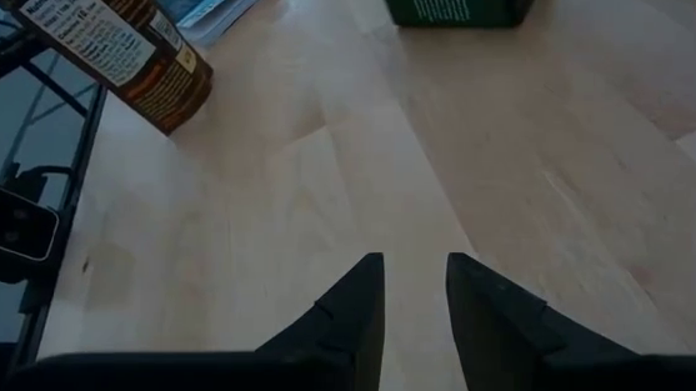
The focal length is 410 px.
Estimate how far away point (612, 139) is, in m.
0.165
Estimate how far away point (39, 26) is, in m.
0.230
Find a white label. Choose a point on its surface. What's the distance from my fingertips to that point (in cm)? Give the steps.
Where the fingertips would meet: at (416, 268), depth ≈ 10.9 cm
White label: at (66, 10), depth ≈ 23.7 cm
Ahead = object depth - fingertip depth = 23.7 - 10.9 = 12.8 cm
Right of the fingertips ≈ -19.4 cm
Down from the fingertips ≈ -13.0 cm
Total distance = sqrt(ahead^2 + right^2 + down^2) = sqrt(12.8^2 + (-19.4)^2 + (-13.0)^2) = 26.6 cm
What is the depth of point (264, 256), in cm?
20.3
